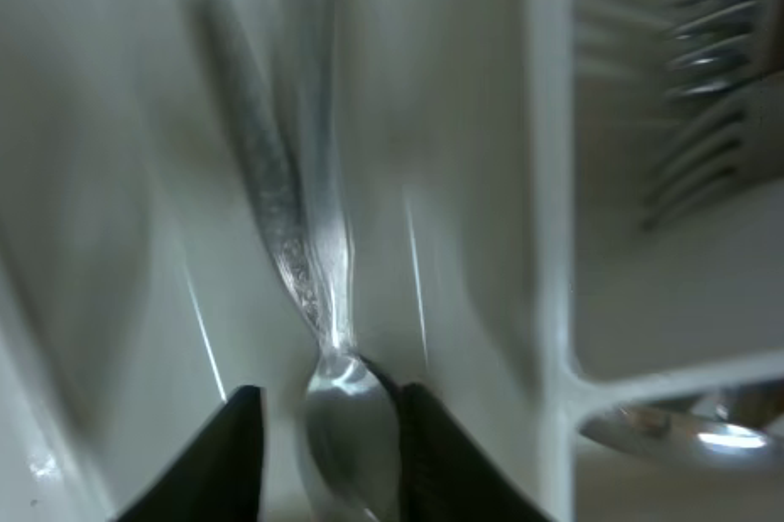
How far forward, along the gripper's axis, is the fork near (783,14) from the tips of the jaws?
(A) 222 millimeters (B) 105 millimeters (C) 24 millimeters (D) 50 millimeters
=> (D)
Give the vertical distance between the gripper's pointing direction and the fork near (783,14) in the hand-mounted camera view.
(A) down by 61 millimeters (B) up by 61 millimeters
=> (B)
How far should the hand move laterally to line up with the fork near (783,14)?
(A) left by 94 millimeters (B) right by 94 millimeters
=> (B)
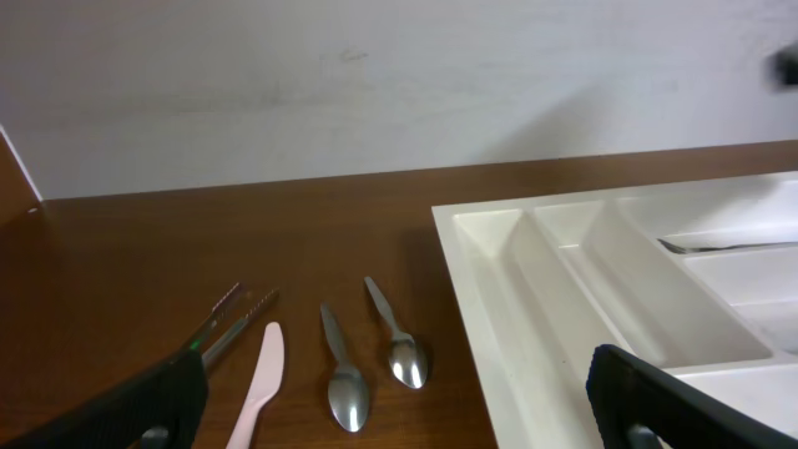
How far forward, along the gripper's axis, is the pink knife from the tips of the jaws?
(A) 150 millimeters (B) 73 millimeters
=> (A)
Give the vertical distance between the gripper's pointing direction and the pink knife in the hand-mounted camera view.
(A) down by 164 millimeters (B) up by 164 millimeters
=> (A)
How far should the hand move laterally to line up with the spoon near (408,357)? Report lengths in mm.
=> Right by 6 millimeters.
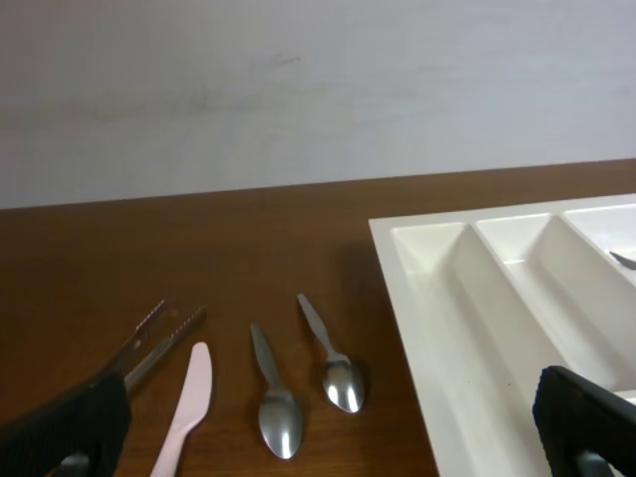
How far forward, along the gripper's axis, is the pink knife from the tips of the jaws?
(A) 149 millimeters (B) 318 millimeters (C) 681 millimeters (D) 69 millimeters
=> (A)
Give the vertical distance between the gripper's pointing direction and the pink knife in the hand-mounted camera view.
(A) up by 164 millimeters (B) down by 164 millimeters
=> (B)
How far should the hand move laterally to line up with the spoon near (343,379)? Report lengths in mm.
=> Right by 6 millimeters.
